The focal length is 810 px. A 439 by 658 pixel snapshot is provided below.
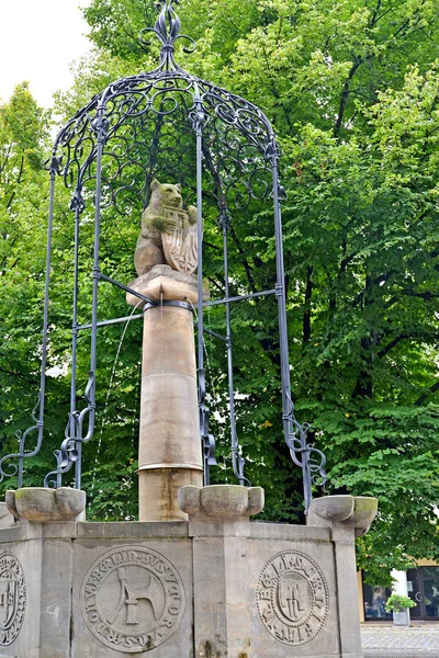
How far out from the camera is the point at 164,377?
927 centimetres

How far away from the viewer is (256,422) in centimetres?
1555

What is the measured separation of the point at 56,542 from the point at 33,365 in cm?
1064

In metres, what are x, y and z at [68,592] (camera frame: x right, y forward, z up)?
(-1.25, 6.68, -2.18)

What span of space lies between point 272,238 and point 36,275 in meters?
6.02

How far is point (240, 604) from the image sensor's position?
676 cm

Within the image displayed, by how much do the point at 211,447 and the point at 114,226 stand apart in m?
9.61

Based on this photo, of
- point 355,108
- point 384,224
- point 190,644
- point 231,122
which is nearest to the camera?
point 190,644

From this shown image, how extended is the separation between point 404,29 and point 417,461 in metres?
9.29

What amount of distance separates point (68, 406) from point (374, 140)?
26.8 feet

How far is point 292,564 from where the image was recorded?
739cm

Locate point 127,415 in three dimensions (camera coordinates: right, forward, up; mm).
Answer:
(-1826, 16078, -1717)

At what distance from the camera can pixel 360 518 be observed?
789 cm

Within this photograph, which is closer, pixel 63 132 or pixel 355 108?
pixel 63 132

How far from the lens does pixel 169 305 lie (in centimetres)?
962

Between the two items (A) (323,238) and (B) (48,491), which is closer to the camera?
(B) (48,491)

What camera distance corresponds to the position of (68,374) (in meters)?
17.4

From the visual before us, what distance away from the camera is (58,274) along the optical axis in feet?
56.0

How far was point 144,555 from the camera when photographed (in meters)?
6.81

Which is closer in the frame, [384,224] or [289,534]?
[289,534]

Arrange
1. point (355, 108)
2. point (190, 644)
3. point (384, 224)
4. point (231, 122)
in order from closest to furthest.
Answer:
point (190, 644)
point (231, 122)
point (384, 224)
point (355, 108)

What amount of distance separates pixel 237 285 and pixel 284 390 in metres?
7.69

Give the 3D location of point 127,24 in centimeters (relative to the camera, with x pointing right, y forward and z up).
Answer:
(-225, 1981, 748)
